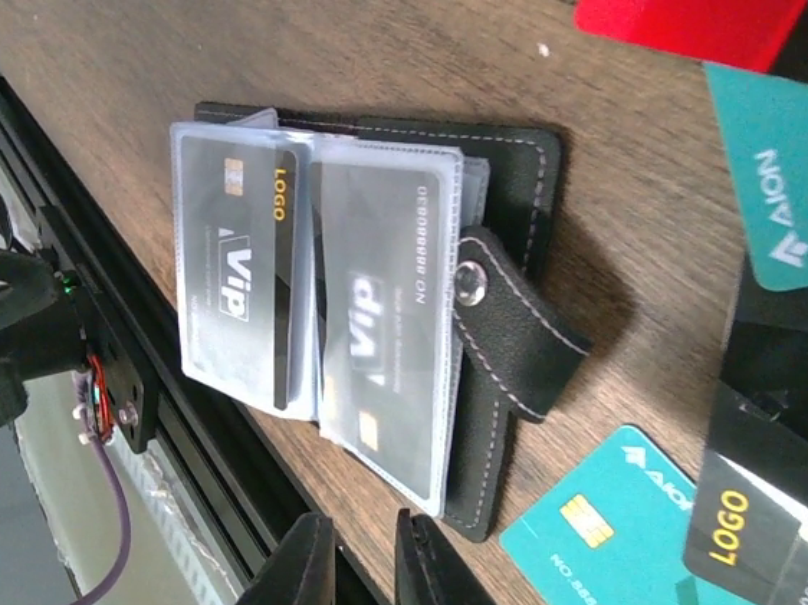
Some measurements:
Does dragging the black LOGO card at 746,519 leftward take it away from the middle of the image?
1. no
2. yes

1

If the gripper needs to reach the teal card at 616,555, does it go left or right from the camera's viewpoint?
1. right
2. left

1

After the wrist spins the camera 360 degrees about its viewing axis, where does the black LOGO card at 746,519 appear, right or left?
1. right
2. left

1

